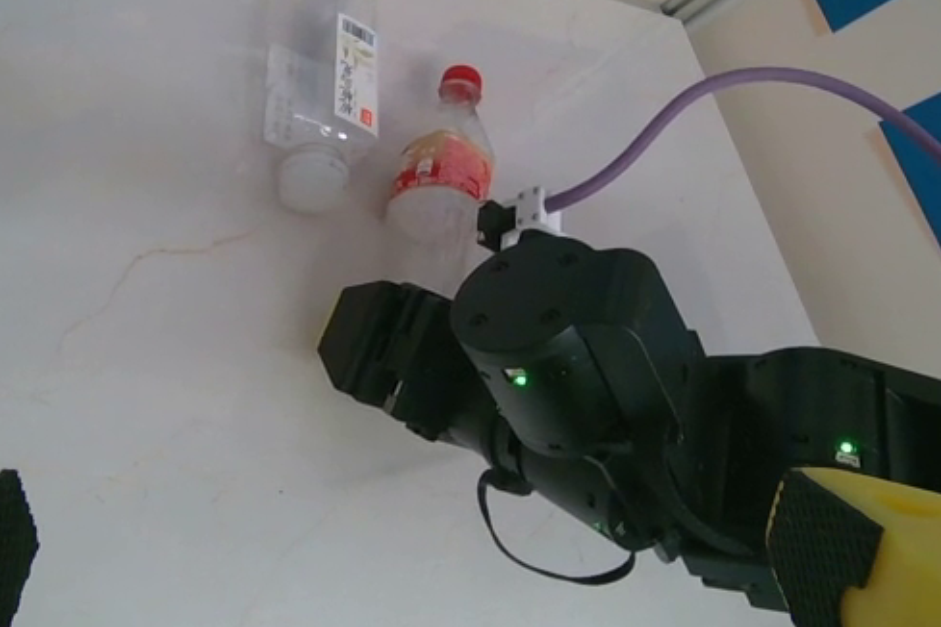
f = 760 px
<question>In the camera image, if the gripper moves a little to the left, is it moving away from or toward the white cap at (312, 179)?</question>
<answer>Toward.</answer>
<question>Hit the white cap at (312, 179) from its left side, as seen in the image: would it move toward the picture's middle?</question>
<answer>Yes.</answer>
